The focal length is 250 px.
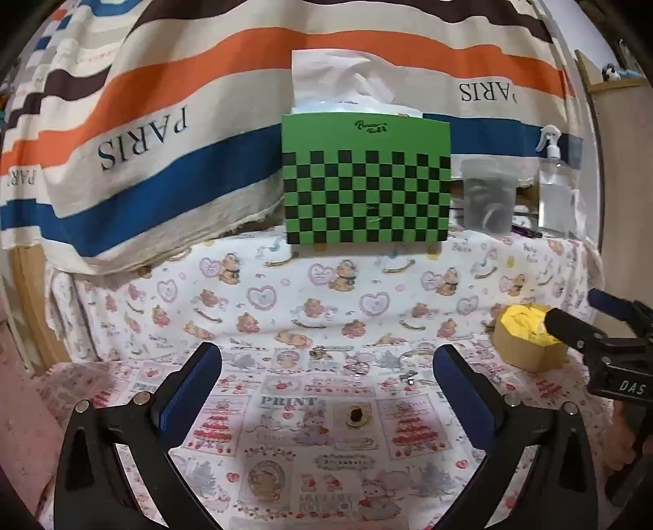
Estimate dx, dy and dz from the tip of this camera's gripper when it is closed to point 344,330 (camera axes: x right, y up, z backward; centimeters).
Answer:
(2.5, -3.7, -17.2)

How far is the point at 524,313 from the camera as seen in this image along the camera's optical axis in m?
0.278

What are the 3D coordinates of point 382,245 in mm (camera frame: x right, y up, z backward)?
(63, 29, -268)

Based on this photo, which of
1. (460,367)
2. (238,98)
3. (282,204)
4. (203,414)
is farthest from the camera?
(282,204)

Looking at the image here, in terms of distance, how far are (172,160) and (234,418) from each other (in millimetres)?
272

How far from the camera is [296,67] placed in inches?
9.01

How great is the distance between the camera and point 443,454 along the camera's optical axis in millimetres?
143

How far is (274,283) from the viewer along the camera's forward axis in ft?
0.911

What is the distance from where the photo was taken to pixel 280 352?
29.8 cm

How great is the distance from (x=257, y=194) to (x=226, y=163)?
0.057 meters

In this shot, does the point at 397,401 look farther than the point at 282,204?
No

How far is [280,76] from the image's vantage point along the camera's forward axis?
23.2 cm

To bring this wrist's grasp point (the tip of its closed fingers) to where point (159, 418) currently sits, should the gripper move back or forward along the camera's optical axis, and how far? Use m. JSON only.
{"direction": "back", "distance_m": 0.076}

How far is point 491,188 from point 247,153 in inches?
12.26

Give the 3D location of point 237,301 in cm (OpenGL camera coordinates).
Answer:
(-10.4, -3.5, -28.5)

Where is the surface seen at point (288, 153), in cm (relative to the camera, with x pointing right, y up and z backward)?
(-3.4, 11.2, -21.5)

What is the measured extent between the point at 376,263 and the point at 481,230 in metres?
0.168

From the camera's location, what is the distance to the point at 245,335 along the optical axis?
30.2cm

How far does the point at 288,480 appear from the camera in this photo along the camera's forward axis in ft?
0.431

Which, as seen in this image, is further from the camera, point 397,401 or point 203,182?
point 203,182

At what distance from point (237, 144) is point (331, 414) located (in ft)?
0.964

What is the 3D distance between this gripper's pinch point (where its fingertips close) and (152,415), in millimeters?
93

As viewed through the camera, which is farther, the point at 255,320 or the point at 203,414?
the point at 255,320

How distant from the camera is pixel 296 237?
24.4cm

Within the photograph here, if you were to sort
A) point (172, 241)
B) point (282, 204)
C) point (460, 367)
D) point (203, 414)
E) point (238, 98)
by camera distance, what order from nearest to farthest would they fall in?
1. point (460, 367)
2. point (203, 414)
3. point (238, 98)
4. point (172, 241)
5. point (282, 204)

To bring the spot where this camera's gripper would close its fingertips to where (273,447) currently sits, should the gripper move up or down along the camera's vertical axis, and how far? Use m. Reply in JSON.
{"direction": "down", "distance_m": 0.105}

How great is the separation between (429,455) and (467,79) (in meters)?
0.509
